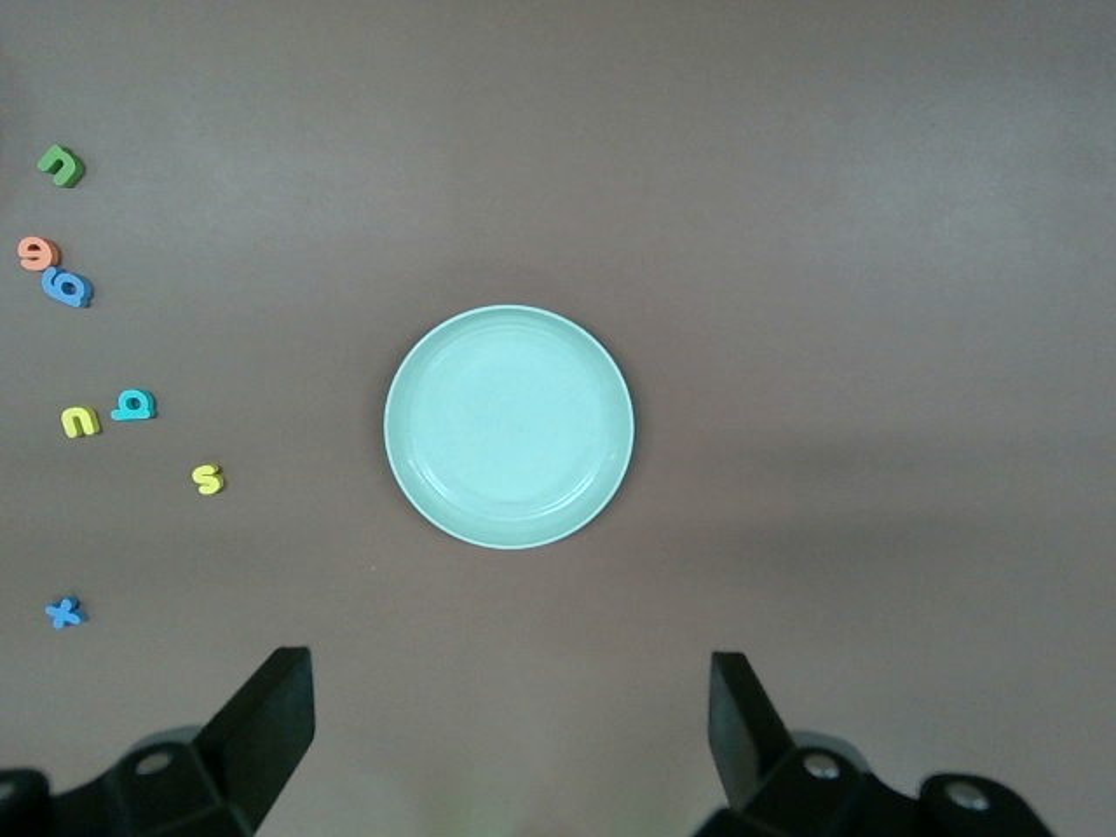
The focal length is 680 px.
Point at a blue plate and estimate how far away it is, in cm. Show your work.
Pixel: (510, 422)
Edge pixels: (421, 340), (595, 513)
Apparent size = sqrt((595 - 421)^2 + (513 - 340)^2) = 245 px
Actual size: about 19.8 cm
Depth = focal length * actual size / apparent size = 680 * 19.8 / 245 = 55.0 cm
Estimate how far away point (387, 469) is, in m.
0.570
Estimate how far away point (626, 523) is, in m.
0.582
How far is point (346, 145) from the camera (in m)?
0.518
